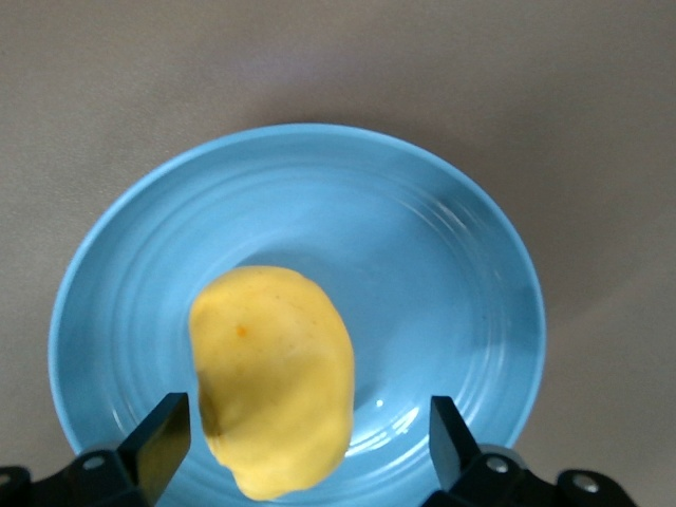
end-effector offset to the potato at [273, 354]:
1.2 cm left, 3.0 cm up, 2.5 cm back.
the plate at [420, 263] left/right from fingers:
4.5 cm right.
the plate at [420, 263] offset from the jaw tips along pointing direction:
1.4 cm.
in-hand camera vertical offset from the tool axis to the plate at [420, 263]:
5.5 cm up.
